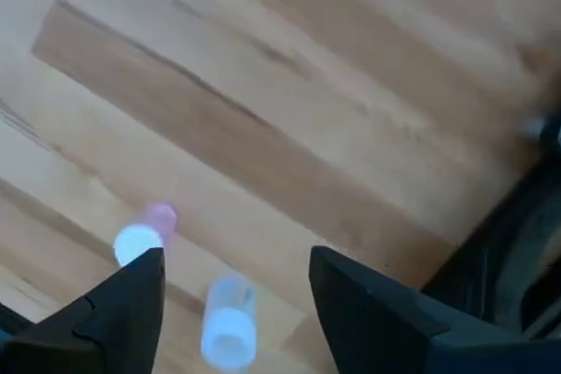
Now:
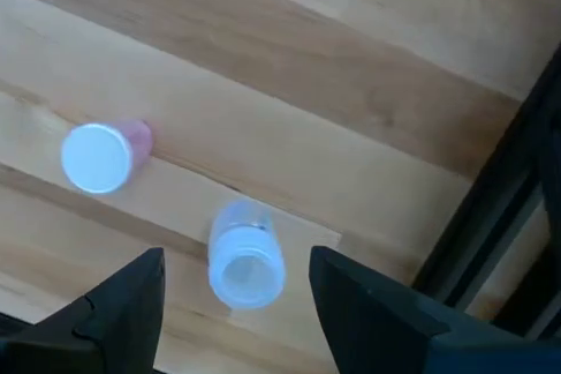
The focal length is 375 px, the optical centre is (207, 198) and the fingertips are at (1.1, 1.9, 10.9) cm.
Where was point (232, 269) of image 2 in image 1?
[216, 341]
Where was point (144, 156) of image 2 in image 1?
[168, 230]
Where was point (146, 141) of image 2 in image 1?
[172, 221]
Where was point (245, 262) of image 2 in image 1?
[227, 338]
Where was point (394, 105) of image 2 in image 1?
[362, 231]
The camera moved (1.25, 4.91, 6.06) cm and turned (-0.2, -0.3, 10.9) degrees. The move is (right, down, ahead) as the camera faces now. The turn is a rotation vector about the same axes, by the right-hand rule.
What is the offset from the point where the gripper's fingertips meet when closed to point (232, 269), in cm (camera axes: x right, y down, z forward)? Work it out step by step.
Same point in image 1: (216, 341)
Lens distortion: small
With the camera's turn undone = (216, 341) rotated by (0.2, 0.3, -10.9) degrees = (245, 335)
Shift in y = 335 - 269 = 66 px
Pixels from centre = 335 - 198 = 137 px
Depth = (focal length * move down - pixels from centre * move ahead) / shift = (375 * 4.91 - 137 * 6.06) / 66 = (1841.25 - 830.22) / 66 = 1011.03 / 66 = 15.3 cm
Right of the camera = (x - centre x) * depth / focal length = (232 - 207) * 15.3 / 375 = 1.0 cm
Down from the camera = (y - centre y) * depth / focal length = (269 - 198) * 15.3 / 375 = 2.9 cm
From the fingertips = (right, down, depth) - fingertips = (1.0, 2.9, 15.3) - (1.1, 1.9, 10.9) = (-0.1, 1.0, 4.4) cm
Would the fingertips close on that exact spot? no
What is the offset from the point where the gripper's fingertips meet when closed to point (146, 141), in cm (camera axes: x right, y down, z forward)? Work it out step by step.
Same point in image 1: (172, 221)
Lens distortion: small
With the camera's turn undone = (172, 221) rotated by (0.2, 0.3, -10.9) degrees = (179, 226)
Shift in y = 226 - 141 = 85 px
Pixels from centre = 226 - 198 = 28 px
Depth = (focal length * move down - pixels from centre * move ahead) / shift = (375 * 4.91 - 28 * 6.06) / 85 = (1841.25 - 169.68) / 85 = 1671.57 / 85 = 19.7 cm
Right of the camera = (x - centre x) * depth / focal length = (146 - 207) * 19.7 / 375 = -3.2 cm
Down from the camera = (y - centre y) * depth / focal length = (141 - 198) * 19.7 / 375 = -3.0 cm
From the fingertips = (right, down, depth) - fingertips = (-3.2, -3.0, 19.7) - (1.1, 1.9, 10.9) = (-4.3, -4.9, 8.8) cm
Would the fingertips close on that exact spot? no
